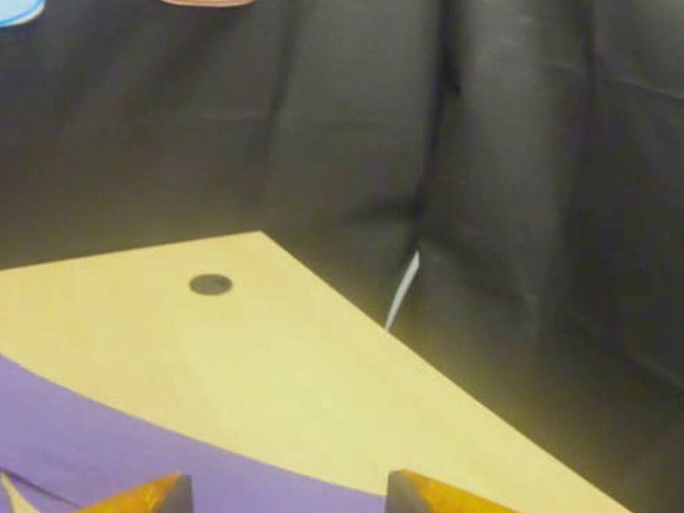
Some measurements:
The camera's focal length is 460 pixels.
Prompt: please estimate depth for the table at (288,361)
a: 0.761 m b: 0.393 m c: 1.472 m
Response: b

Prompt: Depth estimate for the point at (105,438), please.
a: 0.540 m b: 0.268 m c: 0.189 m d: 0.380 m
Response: b

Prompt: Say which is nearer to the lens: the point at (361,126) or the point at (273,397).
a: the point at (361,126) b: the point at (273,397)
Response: b

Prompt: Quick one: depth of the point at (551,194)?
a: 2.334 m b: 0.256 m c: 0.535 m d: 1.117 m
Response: c

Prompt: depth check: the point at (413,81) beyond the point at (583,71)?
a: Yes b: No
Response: a

